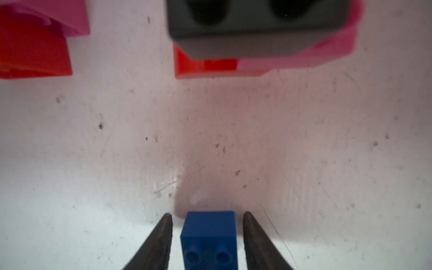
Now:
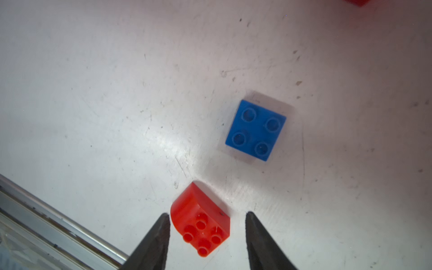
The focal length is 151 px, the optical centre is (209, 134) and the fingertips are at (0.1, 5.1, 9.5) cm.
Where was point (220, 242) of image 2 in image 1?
out of view
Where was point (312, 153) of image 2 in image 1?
[289, 234]
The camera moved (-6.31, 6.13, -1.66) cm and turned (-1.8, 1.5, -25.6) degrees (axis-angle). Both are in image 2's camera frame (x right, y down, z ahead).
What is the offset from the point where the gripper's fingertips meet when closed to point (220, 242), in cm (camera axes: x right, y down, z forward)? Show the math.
Match in image 1: out of view, so can't triangulate
Depth ≈ 12.2 cm
Right of the camera ≈ 0.9 cm
Down from the camera ≈ 8.1 cm
From the fingertips = (right, down, depth) − fingertips = (0.9, 8.1, 12.2) − (0.1, 5.1, 9.5) = (0.8, 3.0, 2.7) cm
Between the fingers? no
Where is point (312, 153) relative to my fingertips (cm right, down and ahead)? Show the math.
Match in image 1: (289, 234)
Lens distortion: small
Corrected for the turn = (289, 234) rotated by (1.8, -1.5, 25.6) degrees = (234, 249)
Disparity in y = 249 − 153 = 96 px
Pixels from centre = 249 − 134 = 115 px
Depth = (focal length × move down − pixels from centre × move ahead) ÷ disparity = (151 × 6.13 − 115 × (-1.66)) ÷ 96 = (925.63 − (-190.9)) ÷ 96 = 1116.53 ÷ 96 = 11.6 cm
Right of the camera = (x − centre x) × depth ÷ focal length = (312 − 209) × 11.6 ÷ 151 = 7.9 cm
Down from the camera = (y − centre y) × depth ÷ focal length = (153 − 134) × 11.6 ÷ 151 = 1.5 cm
From the fingertips = (right, down, depth) − fingertips = (7.9, 1.5, 11.6) − (0.1, 5.1, 9.5) = (7.8, -3.6, 2.1) cm
Between the fingers? no
